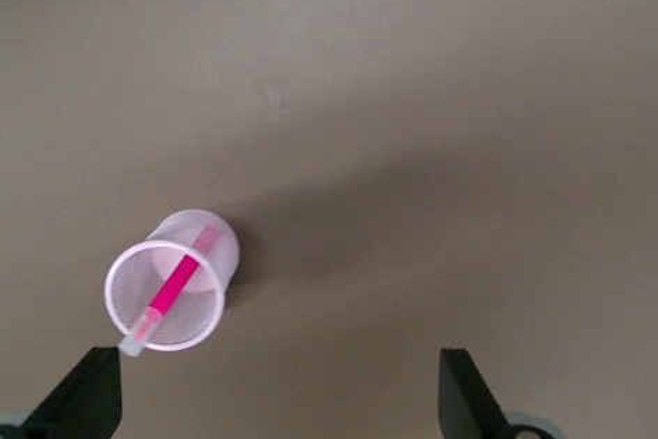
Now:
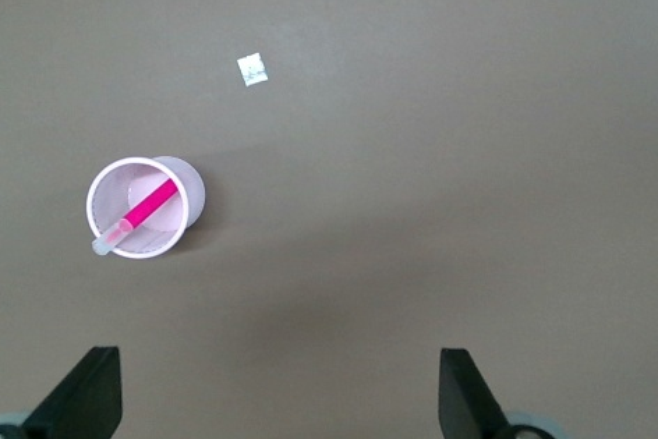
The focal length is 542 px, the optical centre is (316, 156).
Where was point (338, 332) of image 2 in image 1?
[404, 375]
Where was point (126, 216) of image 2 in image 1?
[152, 303]
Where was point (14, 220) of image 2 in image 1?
[35, 295]
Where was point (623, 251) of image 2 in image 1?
out of view
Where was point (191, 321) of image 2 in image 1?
[242, 379]
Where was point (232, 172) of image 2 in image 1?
[265, 218]
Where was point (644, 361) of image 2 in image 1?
out of view
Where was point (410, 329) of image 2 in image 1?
[485, 365]
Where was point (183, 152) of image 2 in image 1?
[207, 203]
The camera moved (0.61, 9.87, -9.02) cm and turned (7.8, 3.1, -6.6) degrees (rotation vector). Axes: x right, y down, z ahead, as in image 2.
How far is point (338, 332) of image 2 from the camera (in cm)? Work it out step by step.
In image 1: (404, 375)
Lens distortion: small
Corrected for the turn = (404, 375) rotated by (-7.8, -3.1, 6.6) degrees = (347, 472)
Parallax in y = 472 - 332 = 140 px
Pixels from centre = 472 - 156 = 316 px
Depth = (focal length · move down - pixels from centre · move ahead) / parallax = (542 · 9.87 - 316 · (-9.02)) / 140 = (5349.54 - (-2850.32)) / 140 = 8199.86 / 140 = 58.6 cm
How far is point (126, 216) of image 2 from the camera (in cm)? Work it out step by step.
In image 1: (152, 303)
Lens distortion: small
Corrected for the turn = (152, 303) rotated by (-7.8, -3.1, 6.6) degrees = (90, 366)
Parallax in y = 366 - 216 = 150 px
Pixels from centre = 366 - 156 = 210 px
Depth = (focal length · move down - pixels from centre · move ahead) / parallax = (542 · 9.87 - 210 · (-9.02)) / 150 = (5349.54 - (-1894.2)) / 150 = 7243.74 / 150 = 48.3 cm
